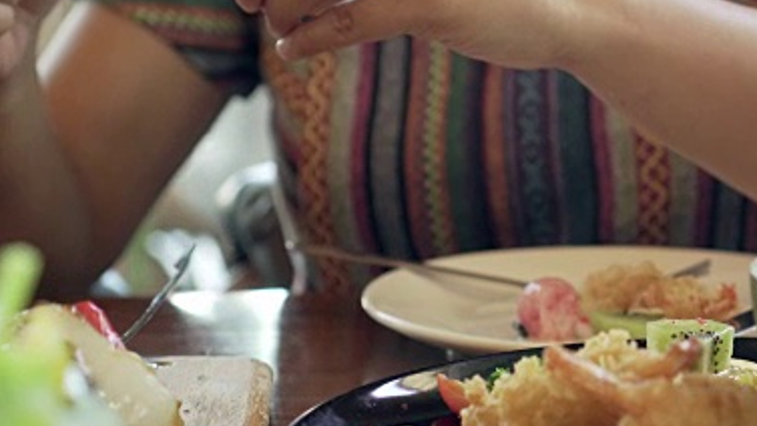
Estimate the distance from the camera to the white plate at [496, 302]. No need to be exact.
4 feet, roughly.
